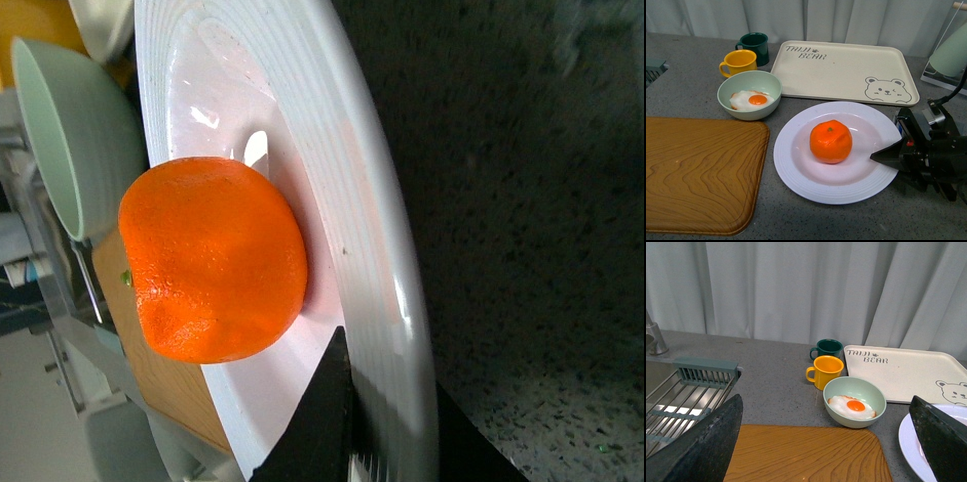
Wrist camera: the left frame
Find the distance between the spot at (x=559, y=260) and the camera.
10.0 centimeters
The orange @ (x=212, y=257) is how far from the camera?
12.5 centimeters
From where the camera stands, is the plate @ (x=331, y=180) or the spot at (x=533, y=126) closer?
The plate @ (x=331, y=180)
From where this photo was taken, how far away is the spot at (x=589, y=309)?
9.8 centimeters
What depth does the camera see the spot at (x=316, y=462) at?
6.0 centimeters
Camera distance of the spot at (x=286, y=322)?
14.4 centimeters
